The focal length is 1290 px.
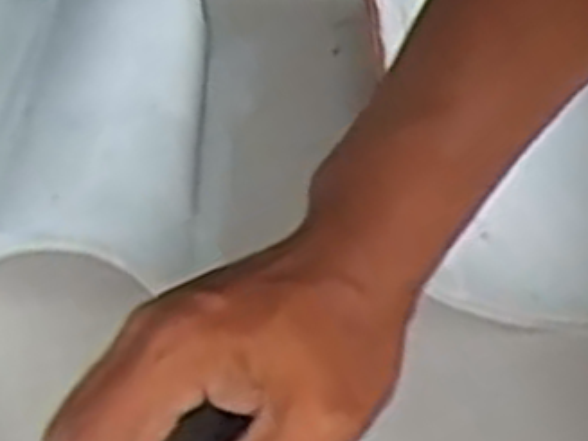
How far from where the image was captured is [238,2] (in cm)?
90.9

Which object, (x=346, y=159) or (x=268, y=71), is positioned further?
(x=268, y=71)

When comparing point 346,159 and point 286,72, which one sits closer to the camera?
point 346,159

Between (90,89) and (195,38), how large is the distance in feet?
0.373

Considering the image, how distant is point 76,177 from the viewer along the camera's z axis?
0.725m

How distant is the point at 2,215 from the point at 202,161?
0.139 metres

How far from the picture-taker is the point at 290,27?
891 millimetres

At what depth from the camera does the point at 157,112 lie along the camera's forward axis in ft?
2.585

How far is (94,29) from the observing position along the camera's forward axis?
830 millimetres

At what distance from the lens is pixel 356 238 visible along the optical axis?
432mm

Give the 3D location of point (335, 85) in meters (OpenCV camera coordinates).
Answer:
(0.028, -0.091, 0.863)

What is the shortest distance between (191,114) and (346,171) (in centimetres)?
36.5

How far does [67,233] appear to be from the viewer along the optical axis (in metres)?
0.686

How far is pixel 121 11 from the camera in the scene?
0.851 metres

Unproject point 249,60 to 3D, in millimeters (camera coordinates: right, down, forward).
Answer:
(-30, -107, 854)

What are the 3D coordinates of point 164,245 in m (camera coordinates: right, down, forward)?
(-0.071, 0.014, 0.705)

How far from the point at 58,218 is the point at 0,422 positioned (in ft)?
0.404

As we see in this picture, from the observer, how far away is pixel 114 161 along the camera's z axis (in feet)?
2.444

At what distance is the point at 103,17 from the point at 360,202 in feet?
1.495
